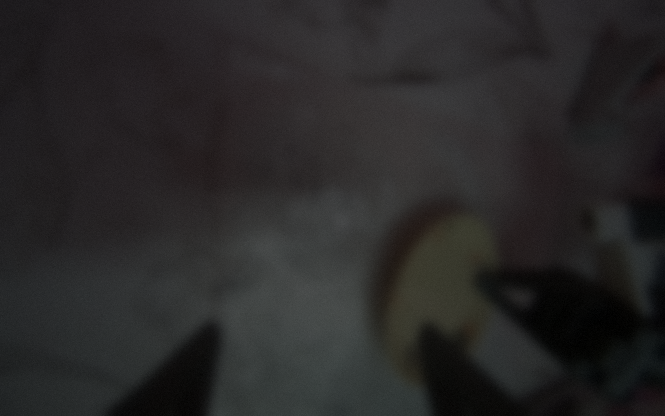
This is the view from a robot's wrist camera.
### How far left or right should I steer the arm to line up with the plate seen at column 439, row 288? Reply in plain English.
11.5 centimetres right, more or less.

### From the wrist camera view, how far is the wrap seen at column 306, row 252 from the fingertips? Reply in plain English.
Approximately 7.8 centimetres.

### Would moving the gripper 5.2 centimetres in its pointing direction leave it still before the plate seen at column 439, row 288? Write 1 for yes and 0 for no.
1

